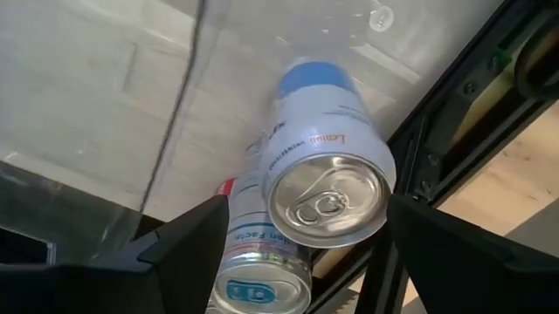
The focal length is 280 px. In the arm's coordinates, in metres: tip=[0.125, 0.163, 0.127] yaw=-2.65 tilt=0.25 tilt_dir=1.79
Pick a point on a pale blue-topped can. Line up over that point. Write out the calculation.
Pale blue-topped can: pixel (327, 170)
Where the gripper would land: (312, 183)
Error right in the picture ≈ 0.006 m
Error up in the picture ≈ 0.007 m
Picture right, in the arm's axes = (cos(yaw), sin(yaw)) = (cos(-2.65), sin(-2.65)) = (-0.882, -0.472)
Picture up, in the arm's axes = (-sin(yaw), cos(yaw)) = (0.472, -0.882)
Move = error right * picture right + error up * picture up = 0.006 * (-0.882, -0.472) + 0.007 * (0.472, -0.882) = (-0.002, -0.009) m
Goal = tip + move = (0.125, 0.163) + (-0.002, -0.009) = (0.123, 0.154) m
Length of the move = sqrt((-0.002)^2 + (-0.009)^2) = 0.009 m
Lined up to begin with (within 0.02 m)? 0.009 < 0.02, so yes
